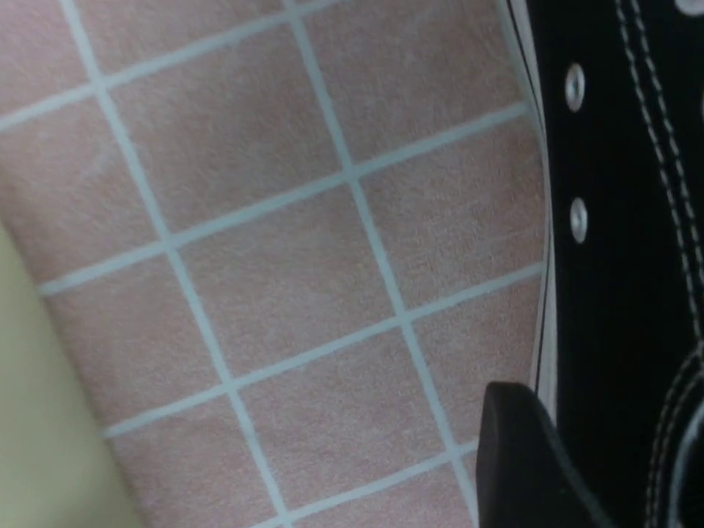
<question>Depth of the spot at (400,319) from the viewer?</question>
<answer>roughly 0.168 m</answer>
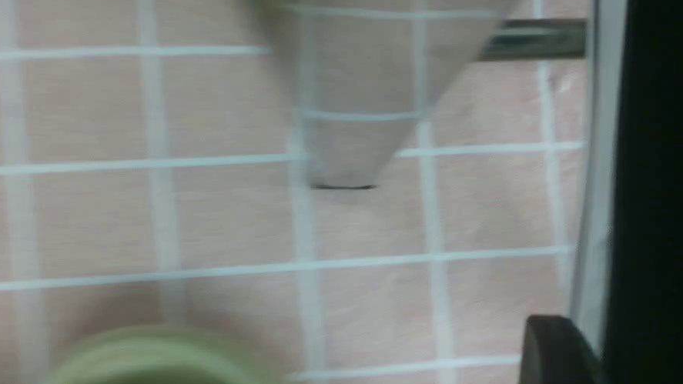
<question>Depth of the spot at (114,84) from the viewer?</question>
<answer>roughly 0.246 m</answer>
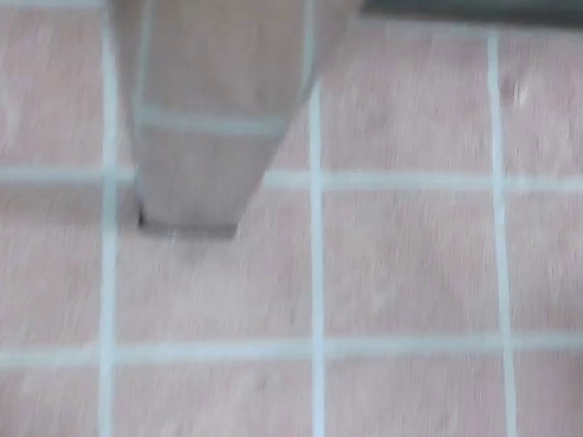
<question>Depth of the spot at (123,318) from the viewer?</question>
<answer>roughly 0.214 m</answer>
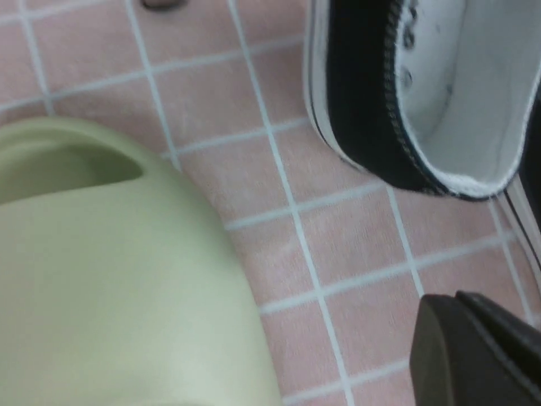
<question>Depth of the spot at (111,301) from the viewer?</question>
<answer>roughly 0.151 m</answer>
